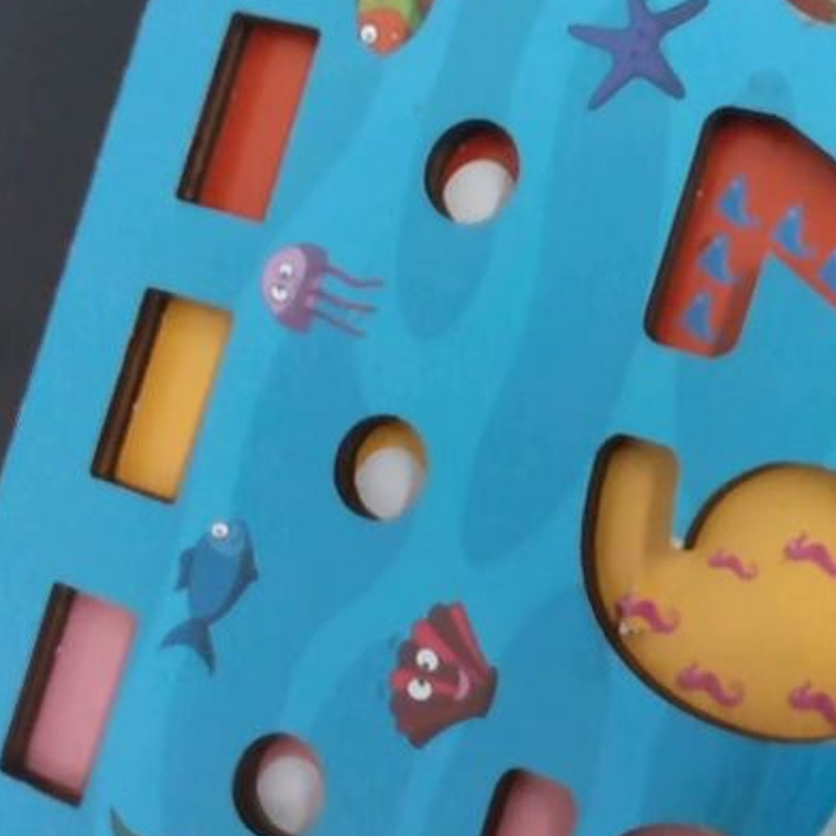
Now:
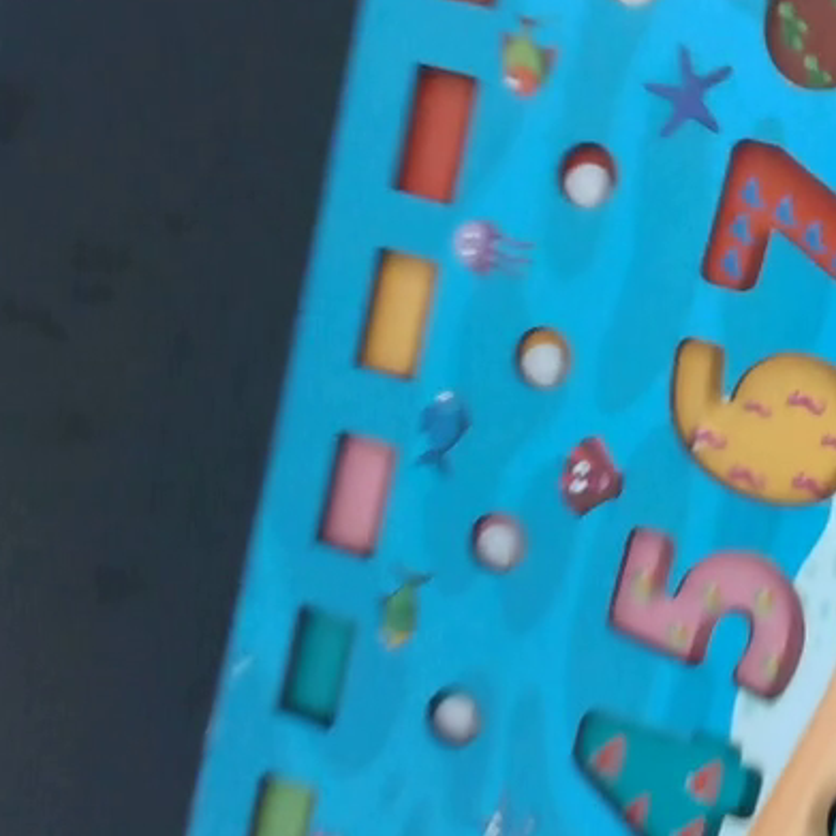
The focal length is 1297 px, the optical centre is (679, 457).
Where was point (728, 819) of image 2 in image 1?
out of view
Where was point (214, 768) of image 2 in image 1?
out of view
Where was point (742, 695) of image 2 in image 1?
out of view
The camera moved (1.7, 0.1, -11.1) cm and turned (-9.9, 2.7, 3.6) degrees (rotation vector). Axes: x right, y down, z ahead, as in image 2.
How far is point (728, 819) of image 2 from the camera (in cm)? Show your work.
In image 1: out of view, so can't triangulate
Depth ~ 24.7 cm
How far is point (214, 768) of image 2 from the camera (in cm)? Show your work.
In image 1: out of view, so can't triangulate
Depth ~ 27.7 cm
